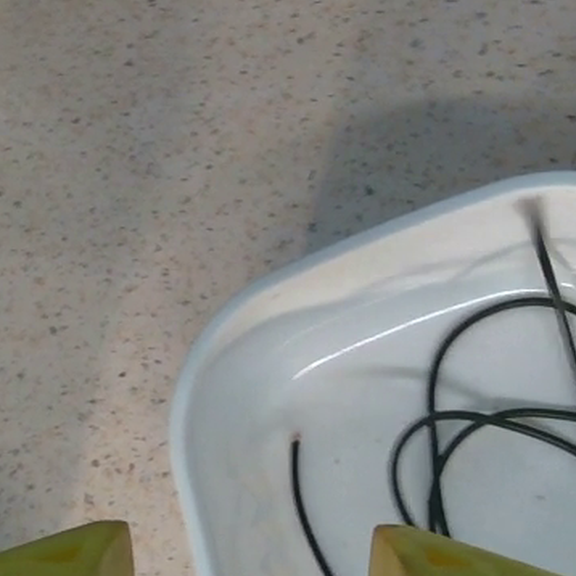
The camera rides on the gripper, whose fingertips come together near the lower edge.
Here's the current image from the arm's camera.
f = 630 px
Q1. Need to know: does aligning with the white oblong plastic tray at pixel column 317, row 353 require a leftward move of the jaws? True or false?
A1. False

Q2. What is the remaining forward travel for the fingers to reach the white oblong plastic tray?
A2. Around 13.7 cm forward.

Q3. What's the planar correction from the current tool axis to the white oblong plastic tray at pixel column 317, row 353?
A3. Go 2.5 cm right and 4.2 cm down.

